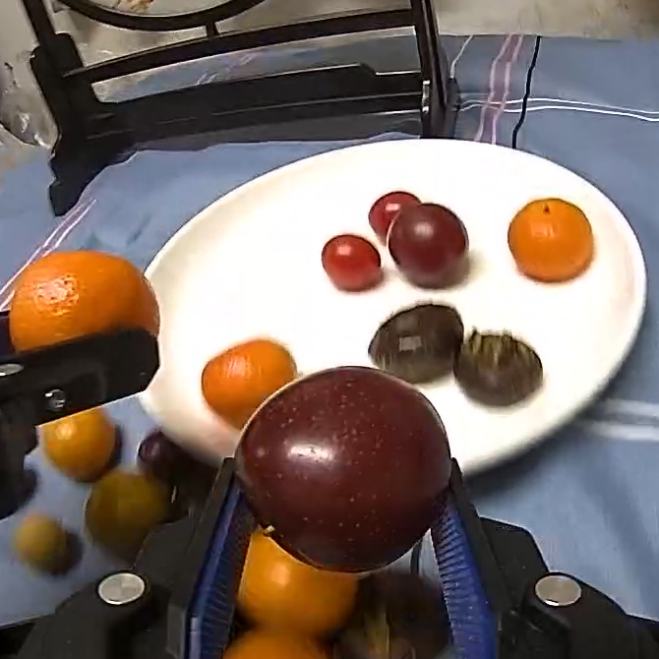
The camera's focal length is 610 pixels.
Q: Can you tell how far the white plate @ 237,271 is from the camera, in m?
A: 0.352 m
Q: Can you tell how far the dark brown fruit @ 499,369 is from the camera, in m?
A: 0.237 m
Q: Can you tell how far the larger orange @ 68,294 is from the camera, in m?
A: 0.153 m
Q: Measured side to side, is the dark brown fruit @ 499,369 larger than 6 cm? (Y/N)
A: N
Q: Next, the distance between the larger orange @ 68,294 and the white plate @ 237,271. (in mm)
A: 201 mm
